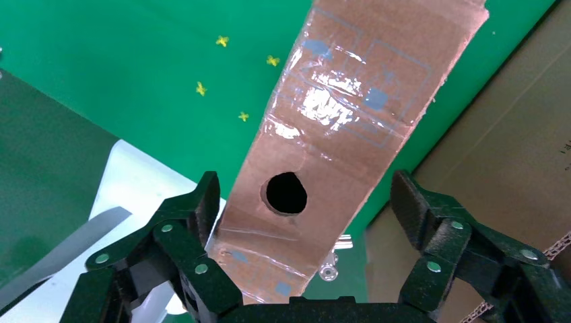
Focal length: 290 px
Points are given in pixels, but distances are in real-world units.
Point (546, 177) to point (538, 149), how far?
about 0.023 metres

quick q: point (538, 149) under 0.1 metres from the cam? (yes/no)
no

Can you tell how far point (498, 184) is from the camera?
about 0.198 metres

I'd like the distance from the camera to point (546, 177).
about 0.167 metres

